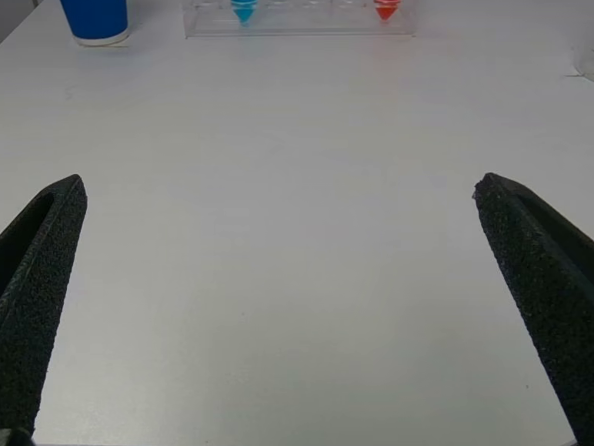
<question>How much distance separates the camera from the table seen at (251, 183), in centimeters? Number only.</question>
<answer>33.4</answer>
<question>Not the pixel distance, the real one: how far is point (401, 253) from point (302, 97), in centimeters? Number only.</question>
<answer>18.6</answer>
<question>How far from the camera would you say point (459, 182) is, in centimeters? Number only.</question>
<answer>34.4</answer>
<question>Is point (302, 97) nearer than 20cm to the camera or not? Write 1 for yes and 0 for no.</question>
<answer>0</answer>
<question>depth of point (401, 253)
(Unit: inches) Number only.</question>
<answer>11.5</answer>
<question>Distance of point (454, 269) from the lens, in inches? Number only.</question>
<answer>11.3</answer>
